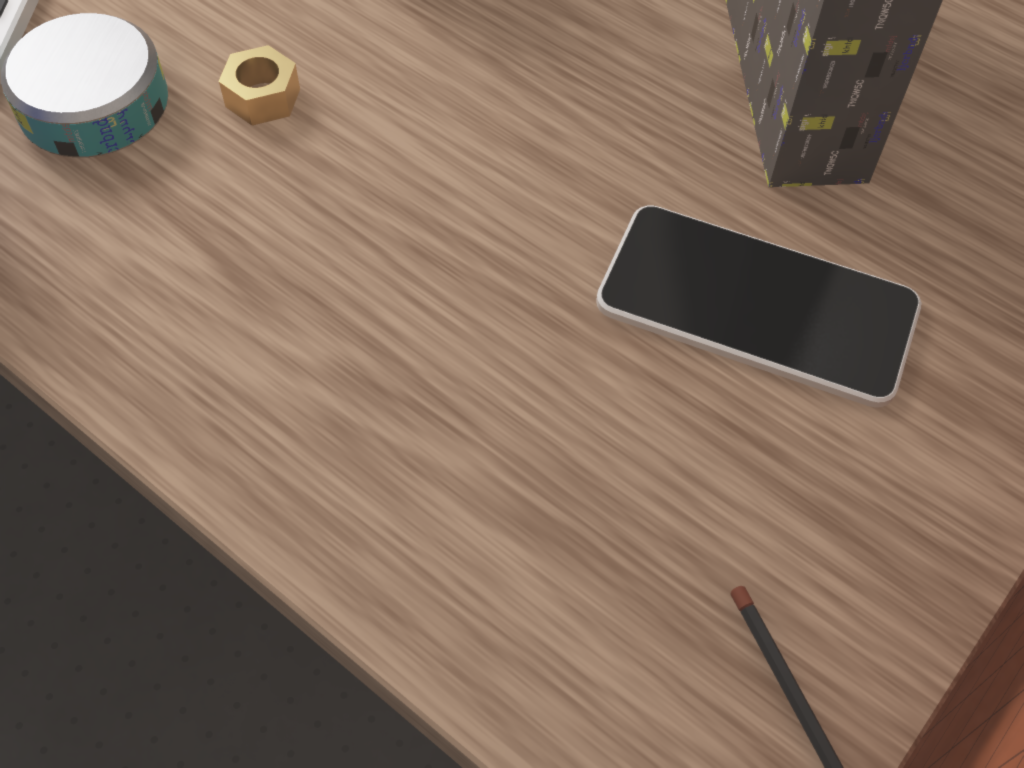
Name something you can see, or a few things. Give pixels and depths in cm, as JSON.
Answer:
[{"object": "can", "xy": [85, 85], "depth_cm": 65.3}, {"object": "phone", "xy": [762, 305], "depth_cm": 61.5}]

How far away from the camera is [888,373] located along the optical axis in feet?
1.95

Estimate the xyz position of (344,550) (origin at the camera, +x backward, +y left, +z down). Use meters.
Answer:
(-0.549, 0.077, 0.076)

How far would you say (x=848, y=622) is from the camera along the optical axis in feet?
1.75

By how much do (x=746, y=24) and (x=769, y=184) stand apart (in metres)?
0.10

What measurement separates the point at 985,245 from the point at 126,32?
1.604ft

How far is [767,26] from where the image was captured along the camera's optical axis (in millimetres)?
653

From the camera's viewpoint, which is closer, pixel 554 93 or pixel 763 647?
pixel 763 647

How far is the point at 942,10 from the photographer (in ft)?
2.45

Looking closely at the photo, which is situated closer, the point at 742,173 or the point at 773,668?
the point at 773,668

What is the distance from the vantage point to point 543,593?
21.25 inches

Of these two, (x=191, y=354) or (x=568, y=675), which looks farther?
(x=191, y=354)

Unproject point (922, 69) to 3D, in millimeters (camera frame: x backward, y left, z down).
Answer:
(-718, -246, -188)

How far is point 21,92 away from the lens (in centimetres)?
64.9

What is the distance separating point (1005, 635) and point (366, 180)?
45.3 centimetres

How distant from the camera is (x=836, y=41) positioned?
1.896 feet

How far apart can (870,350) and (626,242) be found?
137 millimetres

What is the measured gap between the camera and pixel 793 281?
623mm
